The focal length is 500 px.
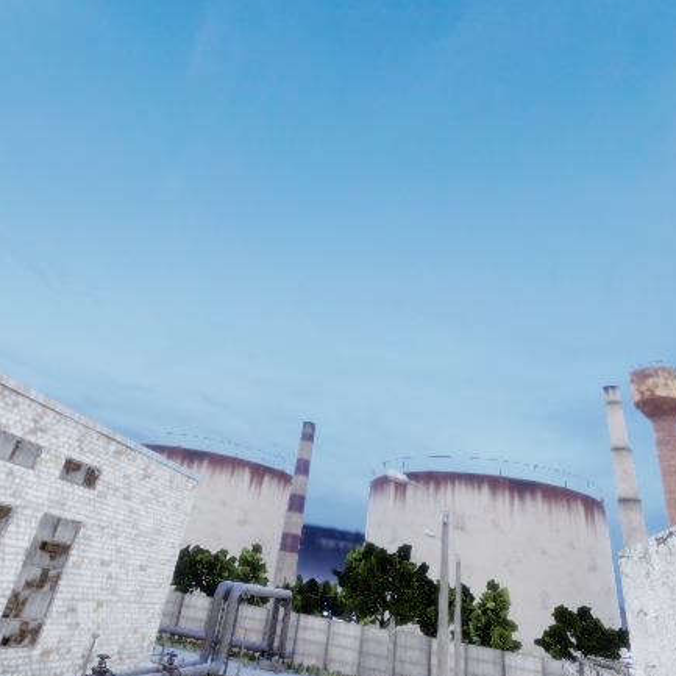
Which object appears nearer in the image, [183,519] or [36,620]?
[36,620]

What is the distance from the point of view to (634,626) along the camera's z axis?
1540 cm

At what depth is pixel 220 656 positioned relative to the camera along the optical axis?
108 feet

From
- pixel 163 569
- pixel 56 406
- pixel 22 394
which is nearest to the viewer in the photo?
pixel 22 394

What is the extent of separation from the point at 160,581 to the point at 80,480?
30.8ft

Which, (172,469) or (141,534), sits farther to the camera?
(172,469)

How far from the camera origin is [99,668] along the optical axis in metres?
23.8

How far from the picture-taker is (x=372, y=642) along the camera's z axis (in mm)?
46215

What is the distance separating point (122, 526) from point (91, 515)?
2.93 meters

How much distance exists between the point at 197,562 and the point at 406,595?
2210cm

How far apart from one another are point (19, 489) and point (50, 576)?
619 centimetres

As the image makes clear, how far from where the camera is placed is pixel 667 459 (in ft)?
251

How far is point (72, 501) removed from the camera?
2578 cm

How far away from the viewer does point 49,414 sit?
23859 millimetres

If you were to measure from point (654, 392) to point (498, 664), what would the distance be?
53.4 meters

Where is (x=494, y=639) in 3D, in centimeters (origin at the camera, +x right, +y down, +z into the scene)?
(1344, 2553, 4709)

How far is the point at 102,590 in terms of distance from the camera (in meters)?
28.4

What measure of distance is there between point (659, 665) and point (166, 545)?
2838 centimetres

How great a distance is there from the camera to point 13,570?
74.8 feet

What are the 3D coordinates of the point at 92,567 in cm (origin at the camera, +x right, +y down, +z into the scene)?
(-1273, 1161, 2758)

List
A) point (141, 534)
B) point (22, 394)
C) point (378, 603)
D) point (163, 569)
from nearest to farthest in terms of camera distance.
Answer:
point (22, 394)
point (141, 534)
point (163, 569)
point (378, 603)

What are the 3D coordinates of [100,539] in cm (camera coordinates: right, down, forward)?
(-1259, 1038, 2797)

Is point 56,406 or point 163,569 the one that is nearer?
point 56,406
